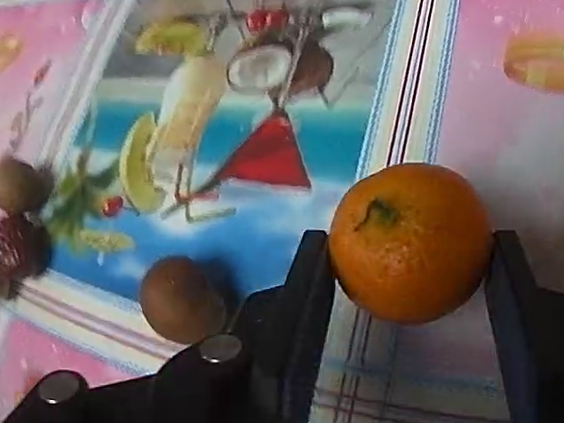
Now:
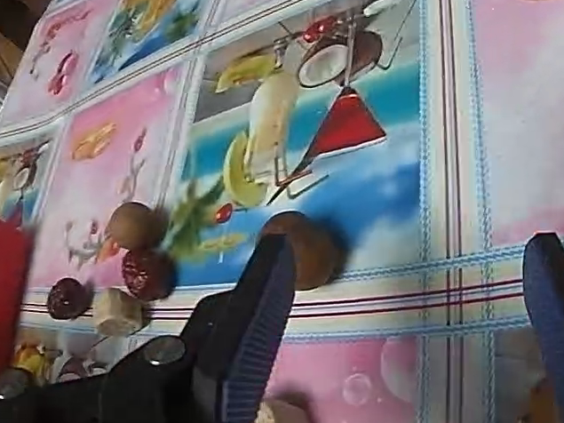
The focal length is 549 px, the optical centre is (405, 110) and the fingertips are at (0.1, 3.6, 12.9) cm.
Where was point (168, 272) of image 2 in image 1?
[43, 250]
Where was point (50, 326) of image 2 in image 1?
out of view
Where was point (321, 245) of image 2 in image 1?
[212, 294]
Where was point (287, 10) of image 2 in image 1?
out of view
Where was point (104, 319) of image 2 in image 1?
out of view
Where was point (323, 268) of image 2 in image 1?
[215, 322]
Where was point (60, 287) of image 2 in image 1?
out of view
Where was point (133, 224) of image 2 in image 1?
[14, 188]
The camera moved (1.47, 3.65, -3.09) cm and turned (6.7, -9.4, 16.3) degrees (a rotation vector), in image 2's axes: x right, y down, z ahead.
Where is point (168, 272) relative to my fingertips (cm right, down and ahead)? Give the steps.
Same point in image 1: (43, 250)
Lens distortion: too large to triangulate
Estimated depth: about 20.3 cm
Right of the camera: about -9.7 cm
Down from the camera: about 6.6 cm
From the fingertips = (right, down, depth) - fingertips = (-9.7, 6.6, 20.3) - (0.1, 3.6, 12.9) = (-9.8, 3.0, 7.4) cm
Between the fingers? no
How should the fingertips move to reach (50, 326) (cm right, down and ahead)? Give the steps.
Same point in image 1: out of view, so can't triangulate
Estimated depth: about 23.2 cm
Right of the camera: about -19.1 cm
Down from the camera: about 11.6 cm
From the fingertips = (right, down, depth) - fingertips = (-19.1, 11.6, 23.2) - (0.1, 3.6, 12.9) = (-19.2, 8.0, 10.3) cm
Between the fingers? no
